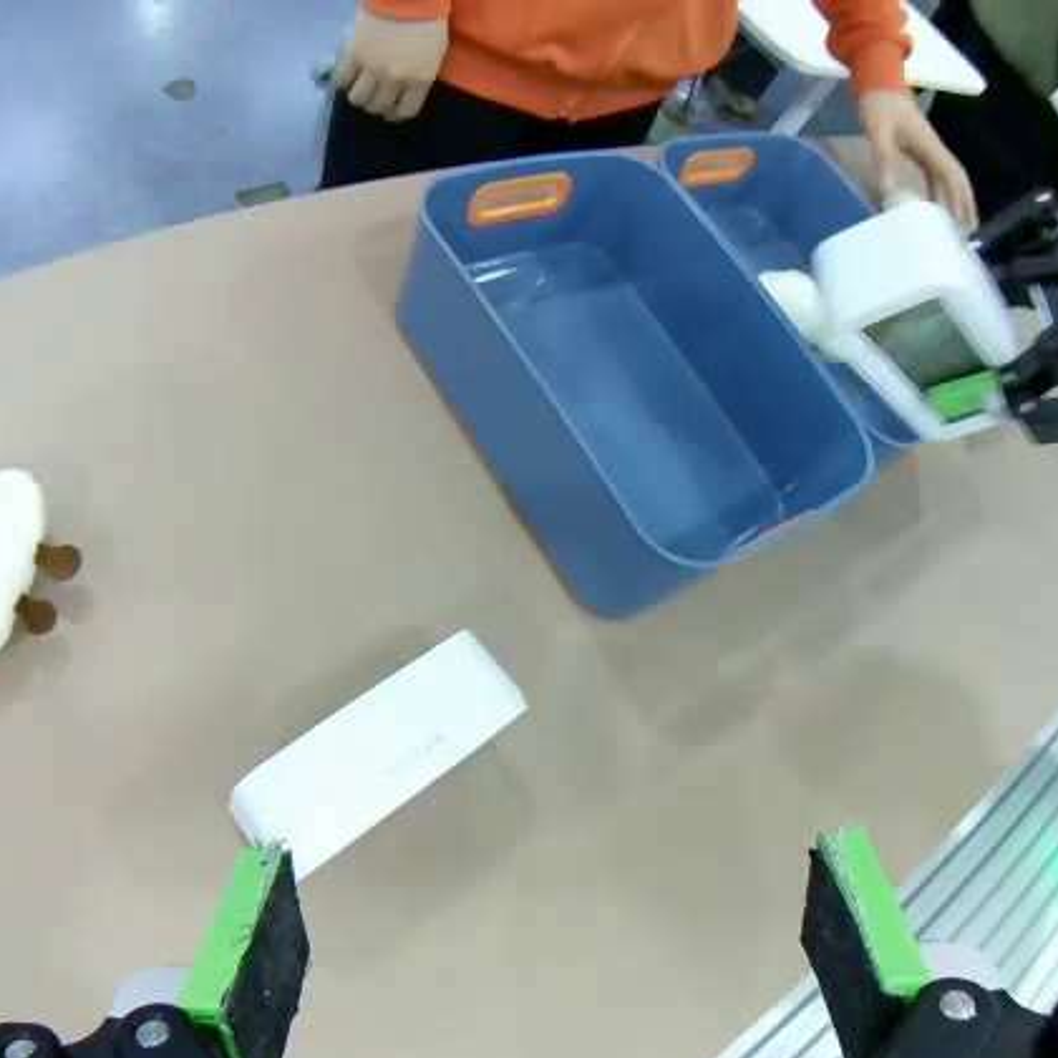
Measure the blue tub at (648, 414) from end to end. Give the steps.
True size ≈ 29.6 cm
Edge pixels: (490, 166), (743, 552)
Apparent size = sqrt((743 - 490)^2 + (552 - 166)^2) = 462 px
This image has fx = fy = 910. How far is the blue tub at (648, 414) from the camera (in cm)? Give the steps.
Distance = focal length * true size / apparent size = 910 * 29.6 / 462 = 58.3 cm
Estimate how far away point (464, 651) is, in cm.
41.7
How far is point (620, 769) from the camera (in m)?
0.503
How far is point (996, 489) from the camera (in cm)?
74.5
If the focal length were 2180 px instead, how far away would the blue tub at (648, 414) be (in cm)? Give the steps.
Distance = focal length * true size / apparent size = 2180 * 29.6 / 462 = 139.7 cm
